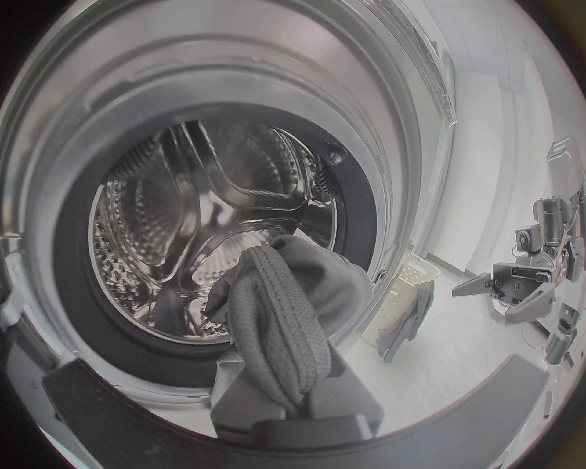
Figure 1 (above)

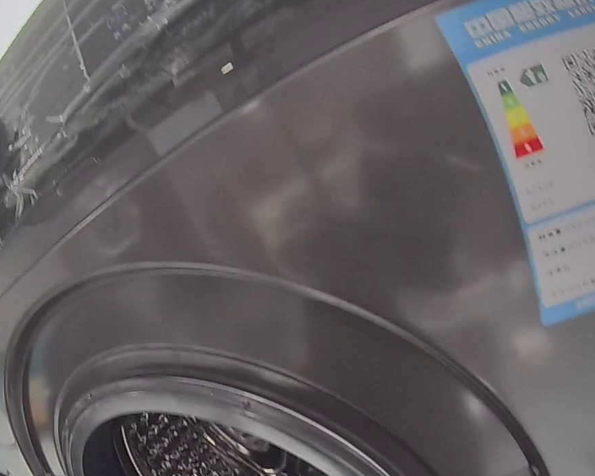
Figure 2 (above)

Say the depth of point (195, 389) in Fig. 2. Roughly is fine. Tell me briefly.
17 cm, roughly.

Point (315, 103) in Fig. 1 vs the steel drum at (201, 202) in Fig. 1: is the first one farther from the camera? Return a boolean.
False

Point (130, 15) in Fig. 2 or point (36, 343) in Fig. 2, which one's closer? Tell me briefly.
Point (130, 15) in Fig. 2, I think.

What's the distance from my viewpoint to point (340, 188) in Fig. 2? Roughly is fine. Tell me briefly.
13 cm from the camera.

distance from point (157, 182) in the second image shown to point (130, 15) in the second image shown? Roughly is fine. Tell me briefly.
Looks like 7 cm.

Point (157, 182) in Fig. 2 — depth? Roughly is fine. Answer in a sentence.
Its depth is about 14 cm.

